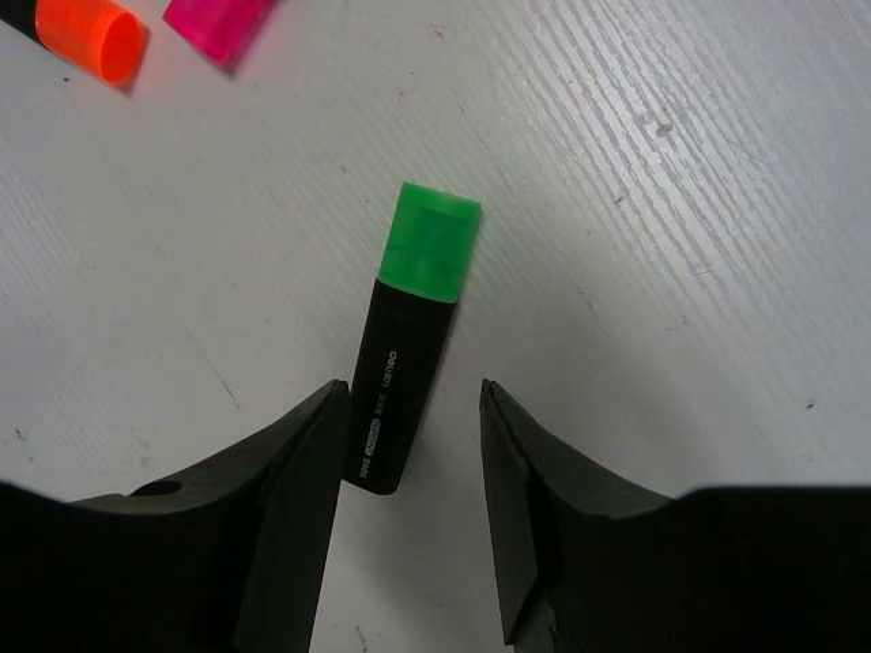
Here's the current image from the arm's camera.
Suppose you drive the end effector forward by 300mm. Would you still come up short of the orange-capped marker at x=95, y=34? nope
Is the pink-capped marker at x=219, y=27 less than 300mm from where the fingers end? yep
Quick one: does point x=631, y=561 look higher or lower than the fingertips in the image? Point x=631, y=561 is lower in the image.
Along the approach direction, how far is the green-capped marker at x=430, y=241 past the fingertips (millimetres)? 45mm.
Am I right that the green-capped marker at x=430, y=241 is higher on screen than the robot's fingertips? Yep.
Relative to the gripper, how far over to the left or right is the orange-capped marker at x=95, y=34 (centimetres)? That's 11.2cm to the left.
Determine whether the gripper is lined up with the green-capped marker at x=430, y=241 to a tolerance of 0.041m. yep
